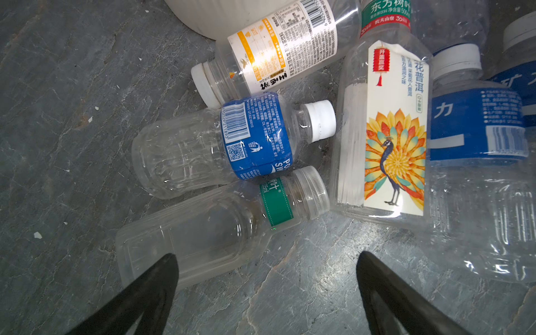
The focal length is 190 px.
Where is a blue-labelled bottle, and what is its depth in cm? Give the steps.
Location: (209, 147)
Opposite edges: (134, 167), (334, 116)
Span in pixels = √((334 − 134)² + (167 − 116)²) = 206 px
Real span ≈ 15.7 cm
Depth = focal length × real span ÷ span in pixels = 190 × 15.7 ÷ 206 = 14.5 cm
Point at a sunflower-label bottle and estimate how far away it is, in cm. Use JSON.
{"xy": [378, 177], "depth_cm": 12.2}
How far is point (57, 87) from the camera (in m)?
0.224
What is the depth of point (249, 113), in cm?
13.6
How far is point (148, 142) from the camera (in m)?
0.141
